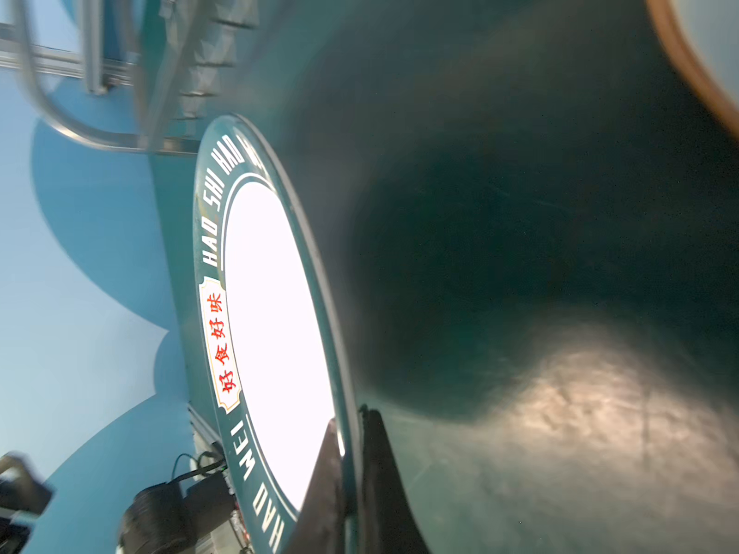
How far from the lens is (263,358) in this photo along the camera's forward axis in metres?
0.185

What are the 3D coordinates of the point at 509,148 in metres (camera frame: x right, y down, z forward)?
(0.056, -0.049, 0.129)

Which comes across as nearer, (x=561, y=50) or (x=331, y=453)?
(x=331, y=453)

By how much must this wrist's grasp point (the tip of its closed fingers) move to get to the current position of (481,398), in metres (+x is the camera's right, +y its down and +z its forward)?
(0.061, 0.008, 0.060)

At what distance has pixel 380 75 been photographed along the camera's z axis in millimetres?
166

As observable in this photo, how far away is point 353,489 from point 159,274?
0.762 meters

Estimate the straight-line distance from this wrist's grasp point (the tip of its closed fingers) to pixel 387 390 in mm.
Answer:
113

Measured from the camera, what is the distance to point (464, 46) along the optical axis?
0.134m

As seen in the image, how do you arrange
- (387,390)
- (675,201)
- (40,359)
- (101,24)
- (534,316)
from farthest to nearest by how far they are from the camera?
1. (40,359)
2. (101,24)
3. (387,390)
4. (534,316)
5. (675,201)

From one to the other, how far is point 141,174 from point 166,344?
36.2 centimetres

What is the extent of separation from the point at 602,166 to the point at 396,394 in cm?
14.9

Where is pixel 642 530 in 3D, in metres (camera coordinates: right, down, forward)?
(0.093, 0.082, 0.121)

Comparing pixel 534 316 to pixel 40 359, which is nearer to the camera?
pixel 534 316

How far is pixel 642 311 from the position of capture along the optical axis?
11.0cm

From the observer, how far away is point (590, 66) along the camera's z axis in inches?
4.22

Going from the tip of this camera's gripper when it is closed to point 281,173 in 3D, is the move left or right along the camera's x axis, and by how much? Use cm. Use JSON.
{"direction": "left", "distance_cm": 1.7}

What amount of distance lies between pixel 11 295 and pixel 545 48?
2.699 feet

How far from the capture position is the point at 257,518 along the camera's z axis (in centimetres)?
15.5

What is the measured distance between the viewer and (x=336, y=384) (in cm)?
7.5

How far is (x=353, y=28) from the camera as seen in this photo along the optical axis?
0.174 meters

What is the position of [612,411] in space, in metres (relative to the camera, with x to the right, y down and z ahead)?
(0.085, 0.044, 0.121)

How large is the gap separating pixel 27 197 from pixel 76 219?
0.079 meters

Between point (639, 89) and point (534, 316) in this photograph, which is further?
point (534, 316)

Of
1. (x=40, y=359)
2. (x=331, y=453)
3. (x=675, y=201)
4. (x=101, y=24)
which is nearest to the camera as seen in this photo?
(x=331, y=453)

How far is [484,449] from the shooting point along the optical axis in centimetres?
16.1

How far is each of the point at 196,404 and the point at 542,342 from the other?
0.722m

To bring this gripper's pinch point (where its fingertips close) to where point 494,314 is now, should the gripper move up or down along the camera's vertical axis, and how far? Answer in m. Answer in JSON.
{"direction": "up", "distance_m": 0.031}
